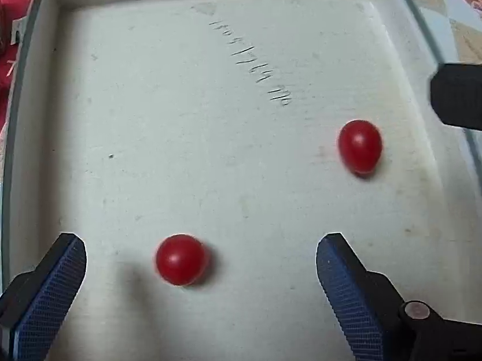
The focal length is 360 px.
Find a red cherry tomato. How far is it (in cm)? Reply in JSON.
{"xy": [183, 259], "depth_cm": 12.6}
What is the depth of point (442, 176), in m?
0.16
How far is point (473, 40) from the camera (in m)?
0.20
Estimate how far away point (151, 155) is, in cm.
16.0
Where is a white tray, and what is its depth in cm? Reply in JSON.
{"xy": [144, 129], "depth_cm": 16.5}
